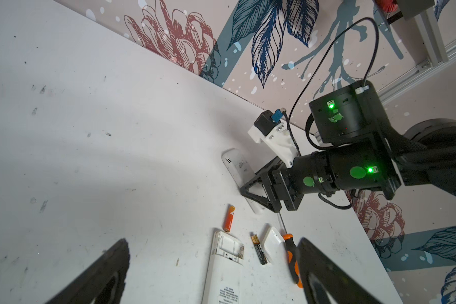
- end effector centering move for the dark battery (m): right 0.08; down 0.19
